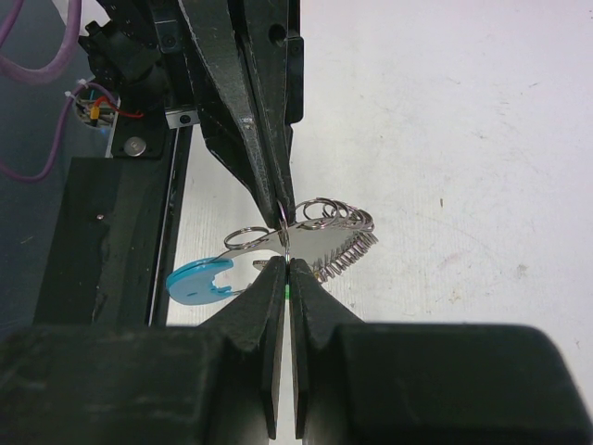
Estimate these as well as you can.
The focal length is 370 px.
(1) What is the direct line distance between the spot at x=470, y=131 and the spot at x=413, y=273 in cm? Round it. Answer in JSON.
Solution: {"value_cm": 23}
(2) What's the z-distance of the spot at x=33, y=102 from the camera in cm? Round it. Answer in JSON.
Solution: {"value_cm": 53}
(3) how far away is the spot at x=510, y=49 from the camera in this shot
I need it in cm. Round it. Answer in JSON.
Solution: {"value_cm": 58}
